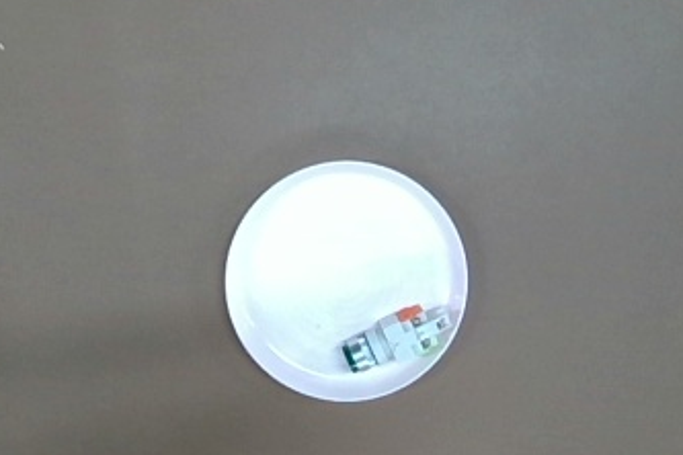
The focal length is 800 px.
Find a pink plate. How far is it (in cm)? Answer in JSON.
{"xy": [312, 265], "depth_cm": 61.7}
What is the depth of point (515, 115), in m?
0.61
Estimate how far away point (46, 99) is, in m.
0.61
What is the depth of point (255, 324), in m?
0.62
